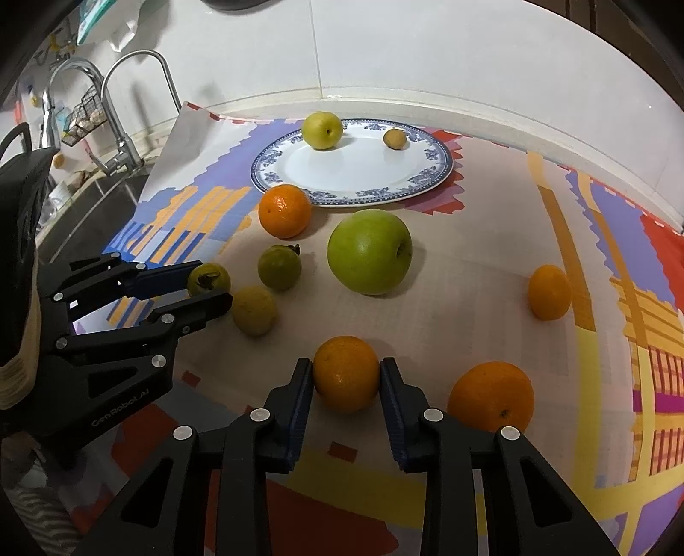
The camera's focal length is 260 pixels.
How much is the distance from the spot at pixel x=183, y=376 to the spot at pixel x=423, y=105 in centimeters? A rough figure will do. Answer in JSON.
Answer:
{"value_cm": 40}
Report the depth difference of the spot at pixel x=347, y=394 with respect to the spot at pixel x=219, y=438. Measure in centimeters. A rough figure will do. Answer in JSON.
Answer:
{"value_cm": 4}
I need to know which is nearer the camera, the spot at pixel x=231, y=381 or the spot at pixel x=423, y=105. Answer in JSON.
Answer:
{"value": "spot at pixel x=231, y=381"}
